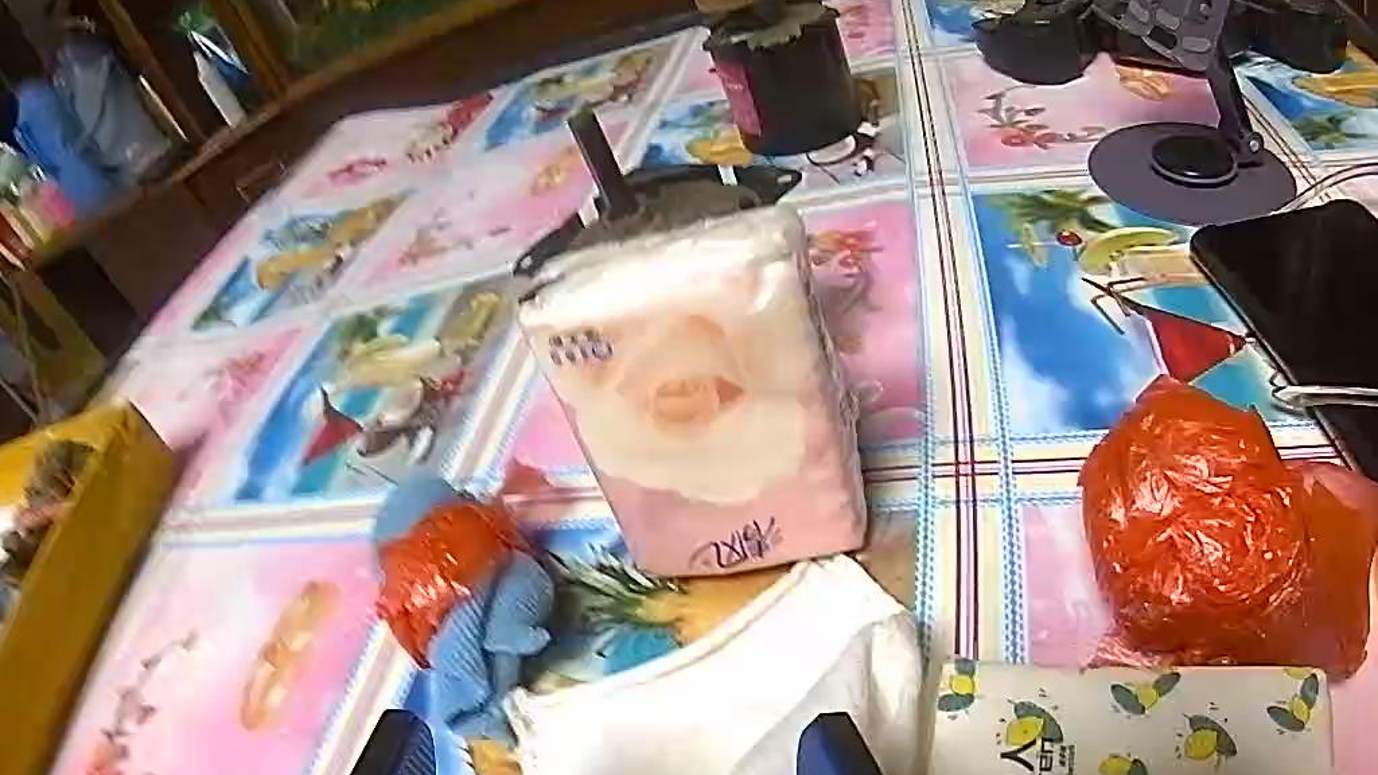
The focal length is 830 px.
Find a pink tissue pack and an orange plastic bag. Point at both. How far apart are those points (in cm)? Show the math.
Pink tissue pack: pixel (688, 363), depth ≈ 15.3 cm
Orange plastic bag: pixel (1226, 550), depth ≈ 11.6 cm
Difference across the image ≈ 10.0 cm
Depth difference = 15.3 − 11.6 = 3.7 cm
Straight-line distance = √(difference across the image² + depth difference²) = √(10.0² + 3.7²) = 10.7 cm
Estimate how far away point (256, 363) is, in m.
0.405
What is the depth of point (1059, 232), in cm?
23.3
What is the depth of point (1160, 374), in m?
0.182
